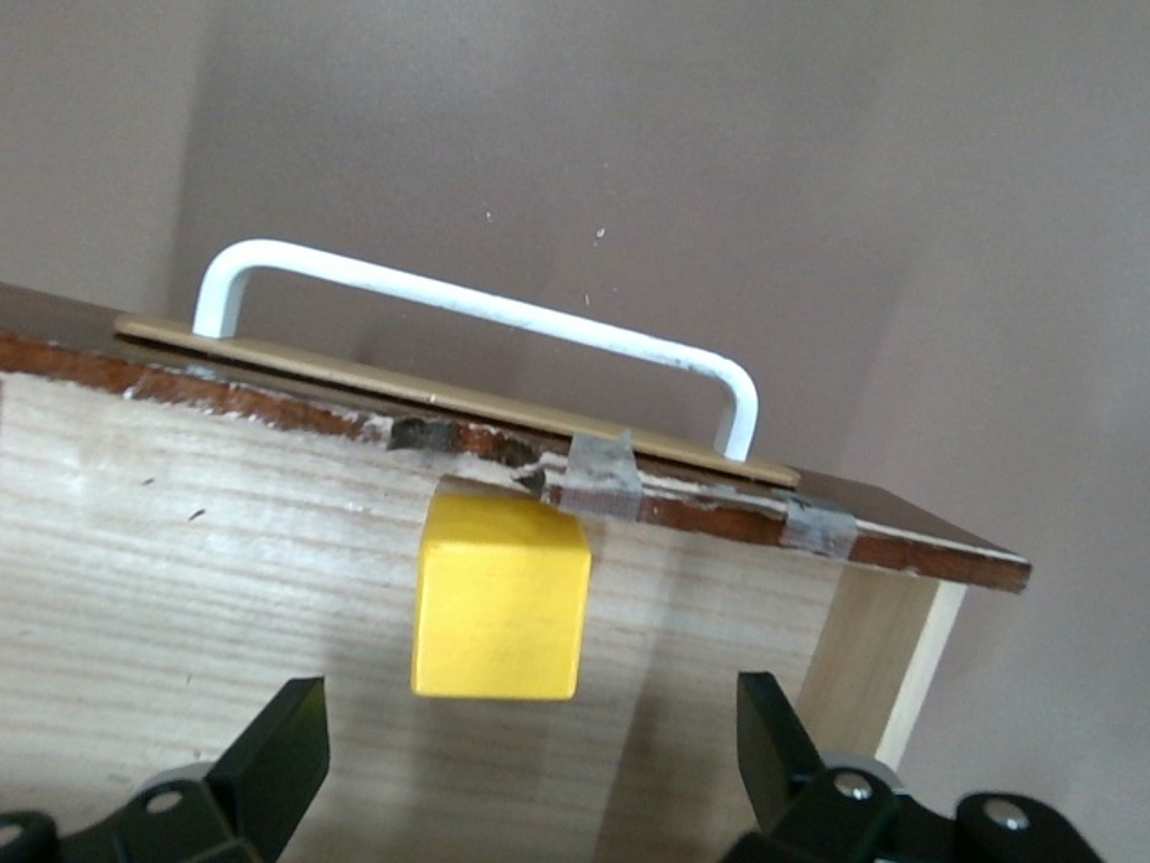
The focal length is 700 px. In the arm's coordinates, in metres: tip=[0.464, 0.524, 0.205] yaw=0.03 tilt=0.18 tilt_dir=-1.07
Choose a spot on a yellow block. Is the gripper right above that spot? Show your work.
Yellow block: pixel (505, 565)
Spot straight below the gripper: (529, 607)
Offset right in the picture ~ -0.007 m
Offset up in the picture ~ 0.014 m
Picture right, in the arm's axes = (cos(yaw), sin(yaw)) = (cos(0.03), sin(0.03)) = (1.000, 0.030)
Picture up, in the arm's axes = (-sin(yaw), cos(yaw)) = (-0.030, 1.000)
Move = offset right * picture right + offset up * picture up = -0.007 * (1.000, 0.030) + 0.014 * (-0.030, 1.000) = (-0.007, 0.014) m
Goal = tip + move = (0.464, 0.524) + (-0.007, 0.014) = (0.457, 0.538) m
Length of the move = sqrt((-0.007)**2 + 0.014**2) = 0.016 m
Lined up (within 0.02 m)? 0.016 < 0.02, so yes
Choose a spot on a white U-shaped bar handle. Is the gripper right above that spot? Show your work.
White U-shaped bar handle: pixel (225, 279)
Spot straight below the gripper: (529, 607)
Offset right in the picture ~ -0.080 m
Offset up in the picture ~ 0.092 m
Picture right, in the arm's axes = (cos(yaw), sin(yaw)) = (cos(0.03), sin(0.03)) = (1.000, 0.030)
Picture up, in the arm's axes = (-sin(yaw), cos(yaw)) = (-0.030, 1.000)
Move = offset right * picture right + offset up * picture up = -0.080 * (1.000, 0.030) + 0.092 * (-0.030, 1.000) = (-0.083, 0.090) m
Goal = tip + move = (0.464, 0.524) + (-0.083, 0.090) = (0.381, 0.614) m
Length of the move = sqrt((-0.083)**2 + 0.090**2) = 0.122 m
Lined up (within 0.02 m)? 0.122 >= 0.02, so no
